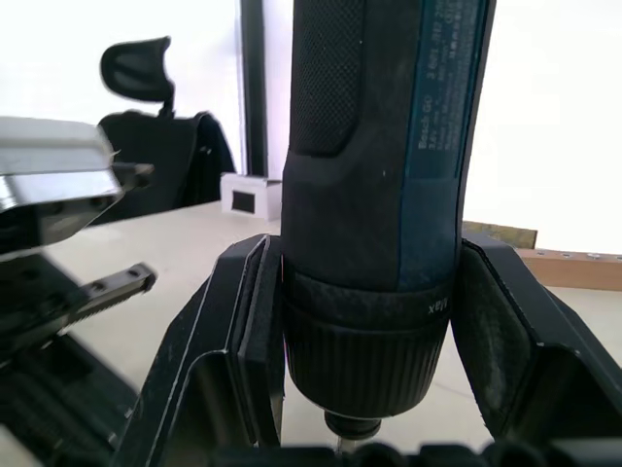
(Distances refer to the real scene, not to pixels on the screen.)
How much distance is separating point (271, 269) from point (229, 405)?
0.03 m

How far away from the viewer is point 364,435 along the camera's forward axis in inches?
3.44

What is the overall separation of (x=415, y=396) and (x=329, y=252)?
41mm

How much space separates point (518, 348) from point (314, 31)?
0.203ft

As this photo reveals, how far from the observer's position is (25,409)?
0.12 m

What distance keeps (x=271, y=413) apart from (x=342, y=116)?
0.165ft

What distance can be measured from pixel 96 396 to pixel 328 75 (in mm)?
128

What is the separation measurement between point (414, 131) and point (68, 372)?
0.463ft

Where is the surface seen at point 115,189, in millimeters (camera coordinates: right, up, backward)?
(-59, 13, -115)

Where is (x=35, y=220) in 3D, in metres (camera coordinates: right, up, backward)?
(-0.076, 0.003, -0.104)

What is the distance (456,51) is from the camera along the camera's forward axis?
0.06m

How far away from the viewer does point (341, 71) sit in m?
0.06

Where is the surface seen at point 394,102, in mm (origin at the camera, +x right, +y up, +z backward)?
(13, 21, -61)

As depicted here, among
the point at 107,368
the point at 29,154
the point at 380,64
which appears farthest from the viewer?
the point at 107,368

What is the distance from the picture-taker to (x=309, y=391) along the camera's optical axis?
0.282ft

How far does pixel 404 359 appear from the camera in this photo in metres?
0.08

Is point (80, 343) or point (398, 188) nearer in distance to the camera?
point (398, 188)

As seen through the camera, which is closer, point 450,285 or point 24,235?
point 450,285

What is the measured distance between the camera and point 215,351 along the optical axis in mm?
58

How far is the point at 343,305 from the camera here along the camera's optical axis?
2.83 inches

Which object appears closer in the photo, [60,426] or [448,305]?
[448,305]

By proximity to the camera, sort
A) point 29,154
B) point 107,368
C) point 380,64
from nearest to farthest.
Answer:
point 380,64, point 29,154, point 107,368

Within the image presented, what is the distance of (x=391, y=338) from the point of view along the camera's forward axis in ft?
0.24
